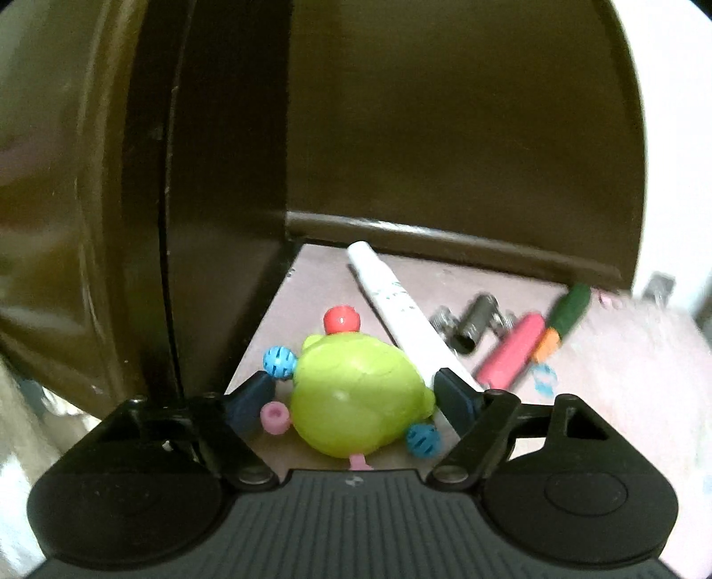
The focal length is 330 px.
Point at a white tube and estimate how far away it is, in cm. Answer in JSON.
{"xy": [400, 307], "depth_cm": 19.5}
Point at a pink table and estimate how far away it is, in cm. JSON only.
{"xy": [623, 356], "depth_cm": 19.7}
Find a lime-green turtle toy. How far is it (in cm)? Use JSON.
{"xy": [356, 401], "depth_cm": 12.4}
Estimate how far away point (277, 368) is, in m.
0.152
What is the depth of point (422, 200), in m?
0.241
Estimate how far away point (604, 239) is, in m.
0.225
